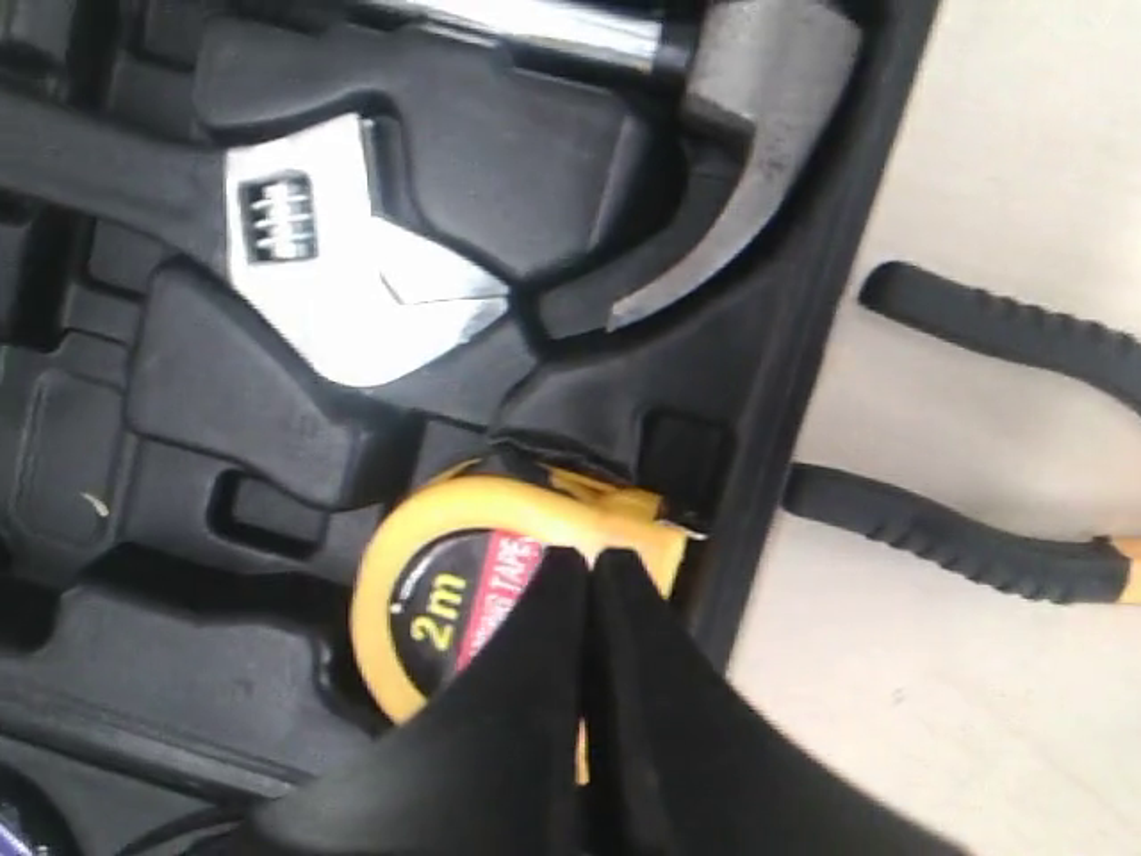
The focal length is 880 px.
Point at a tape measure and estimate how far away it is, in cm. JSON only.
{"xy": [453, 557], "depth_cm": 16.1}
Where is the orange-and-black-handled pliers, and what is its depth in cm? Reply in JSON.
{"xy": [1095, 571], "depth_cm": 16.9}
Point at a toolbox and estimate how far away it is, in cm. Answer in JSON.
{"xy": [216, 436], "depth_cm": 17.0}
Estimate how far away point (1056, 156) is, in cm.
17.4
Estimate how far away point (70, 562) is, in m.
0.20
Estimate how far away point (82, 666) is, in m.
0.17
